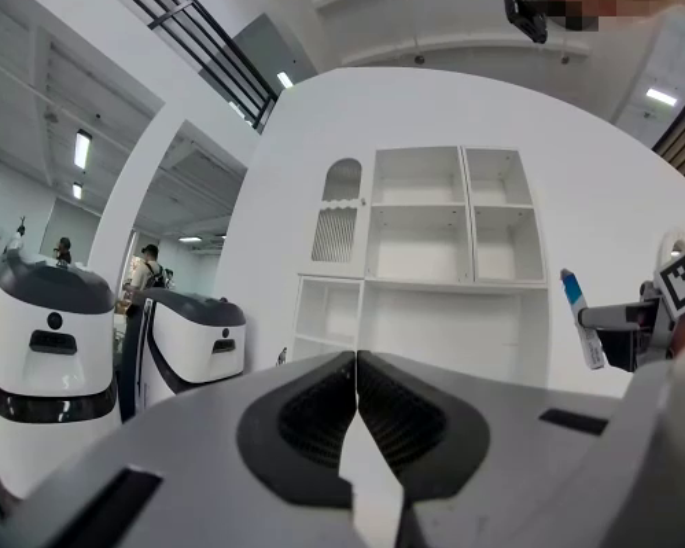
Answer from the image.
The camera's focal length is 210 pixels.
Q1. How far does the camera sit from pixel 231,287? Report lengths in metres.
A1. About 1.57 metres.

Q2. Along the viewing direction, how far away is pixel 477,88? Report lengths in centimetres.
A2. About 104 centimetres.

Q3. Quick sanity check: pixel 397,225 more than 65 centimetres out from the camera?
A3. Yes.

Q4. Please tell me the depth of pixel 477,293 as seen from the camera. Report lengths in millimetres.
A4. About 821 millimetres.

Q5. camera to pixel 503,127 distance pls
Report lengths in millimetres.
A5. About 923 millimetres.

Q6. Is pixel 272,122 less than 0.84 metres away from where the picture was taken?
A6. No.

